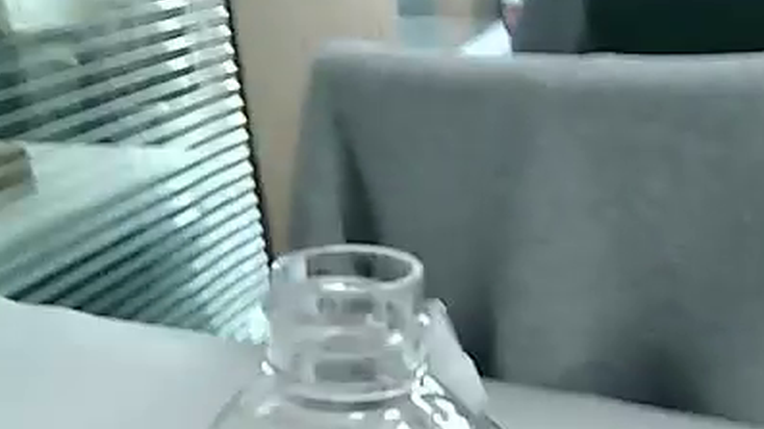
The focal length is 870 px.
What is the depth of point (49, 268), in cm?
111.0
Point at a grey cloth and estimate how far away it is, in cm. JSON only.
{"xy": [709, 233], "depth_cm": 50.1}
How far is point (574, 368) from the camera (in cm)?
58.3
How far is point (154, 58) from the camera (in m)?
1.268
